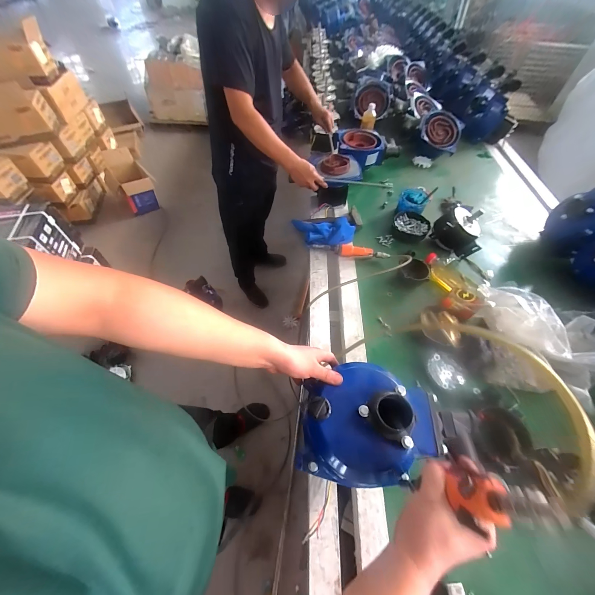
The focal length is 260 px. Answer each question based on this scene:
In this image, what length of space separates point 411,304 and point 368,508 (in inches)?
22.75

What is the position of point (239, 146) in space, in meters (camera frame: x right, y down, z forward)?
(-0.241, -0.625, 1.080)

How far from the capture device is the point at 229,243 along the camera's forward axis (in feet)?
4.908

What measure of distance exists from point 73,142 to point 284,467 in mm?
2591

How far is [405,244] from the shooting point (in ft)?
3.355

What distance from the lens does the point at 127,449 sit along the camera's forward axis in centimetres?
25.3

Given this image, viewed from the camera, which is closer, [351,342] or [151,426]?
[151,426]

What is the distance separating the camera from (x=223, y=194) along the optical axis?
1.260 metres

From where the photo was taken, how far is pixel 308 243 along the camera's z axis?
101.8 centimetres

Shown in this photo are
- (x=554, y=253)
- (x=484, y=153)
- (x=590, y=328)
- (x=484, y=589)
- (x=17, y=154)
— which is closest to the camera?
(x=484, y=589)

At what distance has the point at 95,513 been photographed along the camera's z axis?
20.9 cm

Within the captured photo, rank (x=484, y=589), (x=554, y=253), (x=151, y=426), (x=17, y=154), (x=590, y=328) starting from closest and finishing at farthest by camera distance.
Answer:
(x=151, y=426), (x=484, y=589), (x=590, y=328), (x=554, y=253), (x=17, y=154)

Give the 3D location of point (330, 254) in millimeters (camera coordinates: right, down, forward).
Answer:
(123, -162, 985)

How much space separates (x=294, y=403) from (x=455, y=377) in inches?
33.43

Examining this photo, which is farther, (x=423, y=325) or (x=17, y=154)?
(x=17, y=154)

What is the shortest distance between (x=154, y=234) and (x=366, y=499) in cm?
249.3

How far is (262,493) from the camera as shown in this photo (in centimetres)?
124.7

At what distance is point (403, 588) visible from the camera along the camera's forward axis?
0.868ft

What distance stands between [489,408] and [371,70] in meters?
1.986

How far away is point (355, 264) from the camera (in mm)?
969

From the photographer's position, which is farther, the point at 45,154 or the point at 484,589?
the point at 45,154

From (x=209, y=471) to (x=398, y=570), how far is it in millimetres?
237

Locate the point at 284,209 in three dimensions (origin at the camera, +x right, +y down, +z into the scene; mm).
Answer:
(-108, -750, 2224)
